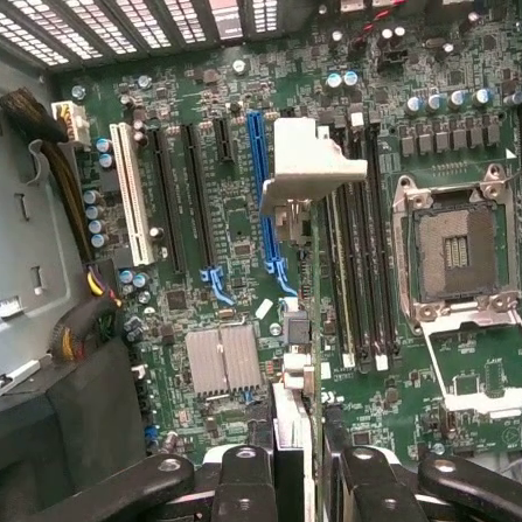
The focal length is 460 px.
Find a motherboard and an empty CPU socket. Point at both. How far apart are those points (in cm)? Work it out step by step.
Motherboard: at (209, 245), depth ≈ 28.5 cm
Empty CPU socket: at (456, 245), depth ≈ 29.1 cm
Difference across the image ≈ 15.6 cm
Depth difference = 29.1 - 28.5 = 0.6 cm
Total distance = √(difference across the image² + depth difference²) = √(15.6² + 0.6²) = 15.6 cm
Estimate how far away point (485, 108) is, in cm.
27.9
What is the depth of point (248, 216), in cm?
29.2
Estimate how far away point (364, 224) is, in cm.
28.8
